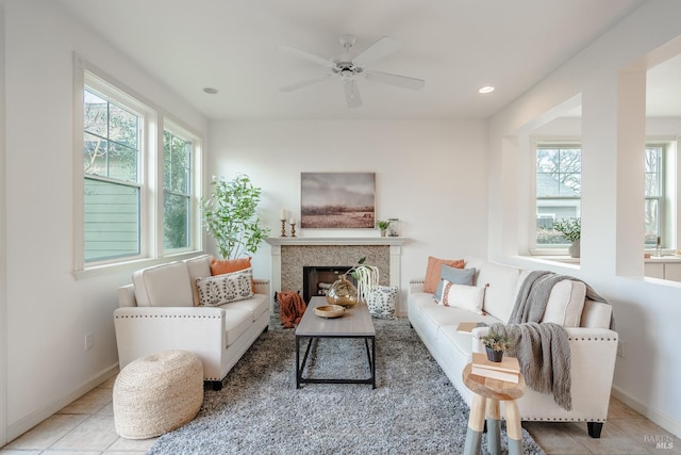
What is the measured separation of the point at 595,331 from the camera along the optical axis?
1.85 metres

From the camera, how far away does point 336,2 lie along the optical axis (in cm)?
211

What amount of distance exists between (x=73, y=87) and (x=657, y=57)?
4.12m

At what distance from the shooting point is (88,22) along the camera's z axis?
2.40 metres

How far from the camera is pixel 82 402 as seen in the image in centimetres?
228

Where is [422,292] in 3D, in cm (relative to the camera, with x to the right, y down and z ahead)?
(96, 76, 372)

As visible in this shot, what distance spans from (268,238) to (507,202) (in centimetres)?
321

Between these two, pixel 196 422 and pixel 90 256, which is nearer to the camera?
pixel 196 422

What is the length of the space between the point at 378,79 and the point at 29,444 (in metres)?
3.31

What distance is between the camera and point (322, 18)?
7.47ft

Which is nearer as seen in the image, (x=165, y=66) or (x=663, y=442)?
(x=663, y=442)

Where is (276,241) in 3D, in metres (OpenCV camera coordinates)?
(-0.91, 0.19, 4.47)

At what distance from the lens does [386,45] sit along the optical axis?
208cm

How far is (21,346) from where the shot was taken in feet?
6.33

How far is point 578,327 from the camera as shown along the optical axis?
1.97m

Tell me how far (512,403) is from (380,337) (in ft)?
6.99

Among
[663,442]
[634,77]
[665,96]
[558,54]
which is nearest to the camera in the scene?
[663,442]

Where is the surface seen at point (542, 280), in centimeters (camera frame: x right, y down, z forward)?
(144, 38, 227)

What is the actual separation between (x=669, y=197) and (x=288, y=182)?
5088 millimetres

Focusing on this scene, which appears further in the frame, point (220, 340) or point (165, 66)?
point (165, 66)

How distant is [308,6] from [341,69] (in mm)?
517

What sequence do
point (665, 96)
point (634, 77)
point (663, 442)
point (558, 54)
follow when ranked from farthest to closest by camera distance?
point (665, 96) → point (558, 54) → point (634, 77) → point (663, 442)

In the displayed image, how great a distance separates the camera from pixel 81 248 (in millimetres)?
2395
